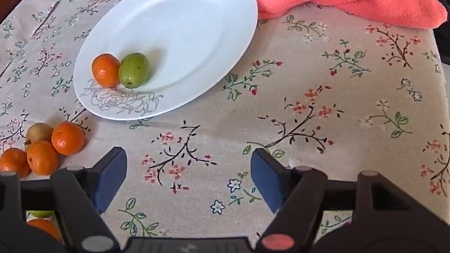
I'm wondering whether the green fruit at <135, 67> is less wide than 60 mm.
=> Yes.
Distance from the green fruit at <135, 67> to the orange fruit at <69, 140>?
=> Straight line: 88 mm.
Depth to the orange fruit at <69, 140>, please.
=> About 252 mm.
